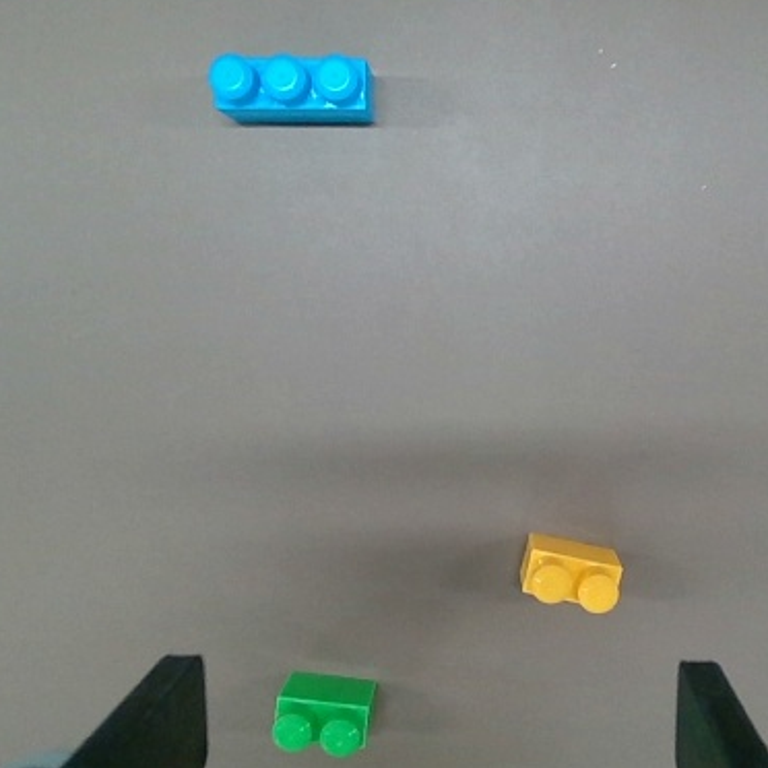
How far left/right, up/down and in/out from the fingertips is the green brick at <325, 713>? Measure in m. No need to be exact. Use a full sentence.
Relative to the jaws and in their own frame, the green brick at <325, 713> is 0.10m to the left, 0.20m down and 0.35m forward.

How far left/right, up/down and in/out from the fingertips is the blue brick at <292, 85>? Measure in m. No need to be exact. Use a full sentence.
Relative to the jaws and in their own frame, the blue brick at <292, 85> is 0.11m to the left, 0.21m up and 0.33m forward.

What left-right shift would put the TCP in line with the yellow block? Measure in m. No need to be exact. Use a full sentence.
Measured left/right from the fingertips, the yellow block sits 0.06m to the right.

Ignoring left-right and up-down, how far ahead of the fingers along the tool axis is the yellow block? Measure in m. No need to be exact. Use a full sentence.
The remaining forward travel before the fingers are even with the yellow block is 0.35m.

